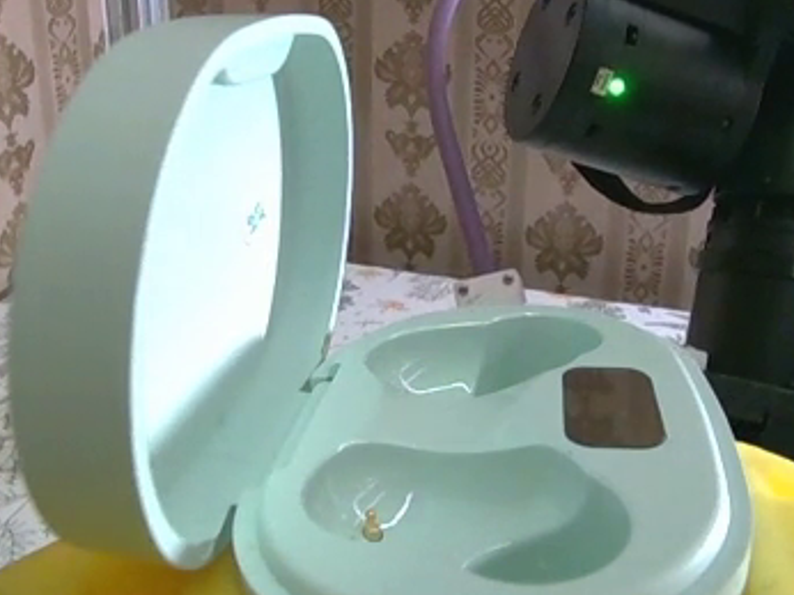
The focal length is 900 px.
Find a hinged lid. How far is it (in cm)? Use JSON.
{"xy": [182, 253], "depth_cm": 7.6}
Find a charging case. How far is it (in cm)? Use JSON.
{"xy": [476, 508], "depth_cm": 7.1}
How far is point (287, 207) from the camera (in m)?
0.100
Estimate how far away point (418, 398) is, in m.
0.085
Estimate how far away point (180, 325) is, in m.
0.077
